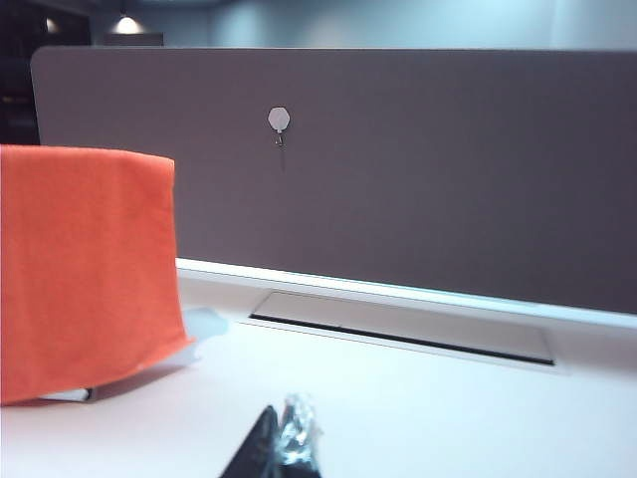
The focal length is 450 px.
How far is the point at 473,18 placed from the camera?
157.0 centimetres

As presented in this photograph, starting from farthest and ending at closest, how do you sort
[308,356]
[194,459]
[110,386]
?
[308,356], [110,386], [194,459]

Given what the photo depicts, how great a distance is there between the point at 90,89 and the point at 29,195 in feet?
1.128

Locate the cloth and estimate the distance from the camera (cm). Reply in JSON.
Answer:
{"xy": [85, 270], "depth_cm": 41.9}

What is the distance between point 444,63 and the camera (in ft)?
1.853

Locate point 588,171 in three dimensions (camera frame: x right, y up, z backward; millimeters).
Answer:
(325, 81, -559)

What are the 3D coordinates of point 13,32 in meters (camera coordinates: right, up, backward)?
(-1.291, 0.852, -1.871)

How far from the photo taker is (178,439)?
37.4cm

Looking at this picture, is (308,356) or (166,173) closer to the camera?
(166,173)

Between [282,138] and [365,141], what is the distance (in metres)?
0.119

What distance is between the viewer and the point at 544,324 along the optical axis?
60.8 cm

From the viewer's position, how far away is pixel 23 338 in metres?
0.407

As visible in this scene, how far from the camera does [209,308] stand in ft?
2.015

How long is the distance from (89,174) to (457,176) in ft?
1.415

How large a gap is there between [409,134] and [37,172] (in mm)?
424

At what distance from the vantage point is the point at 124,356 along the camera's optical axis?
42.9 centimetres

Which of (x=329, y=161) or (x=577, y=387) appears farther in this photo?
(x=329, y=161)

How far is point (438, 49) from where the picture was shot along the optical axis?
0.563 metres
